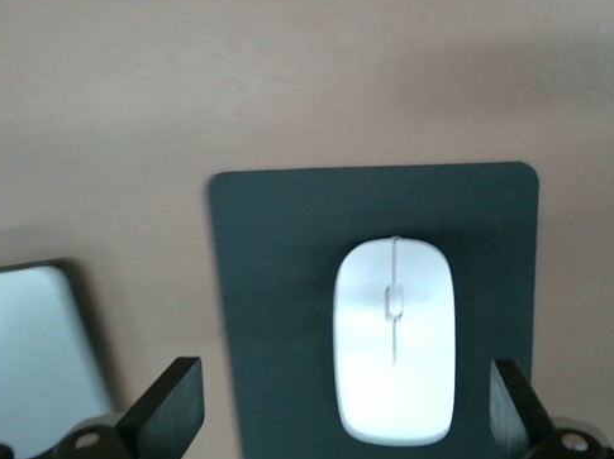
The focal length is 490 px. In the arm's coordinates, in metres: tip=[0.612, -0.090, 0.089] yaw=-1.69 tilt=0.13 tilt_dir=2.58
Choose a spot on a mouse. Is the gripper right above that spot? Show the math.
Mouse: at (394, 340)
Where the gripper would land: (363, 303)
Gap right in the image: about 0.014 m
Gap up in the image: about -0.018 m
Image right, in the arm's axes = (cos(yaw), sin(yaw)) = (cos(-1.69), sin(-1.69)) = (-0.119, -0.993)
Image up, in the arm's axes = (-sin(yaw), cos(yaw)) = (0.993, -0.119)
Move = gap right * image right + gap up * image up = 0.014 * (-0.119, -0.993) + (-0.018) * (0.993, -0.119) = (-0.020, -0.012) m
Goal = tip + move = (0.612, -0.090) + (-0.020, -0.012) = (0.592, -0.102) m
Length of the move = sqrt((-0.020)^2 + (-0.012)^2) = 0.023 m
Lined up (within 0.02 m)? 0.023 >= 0.02, so no
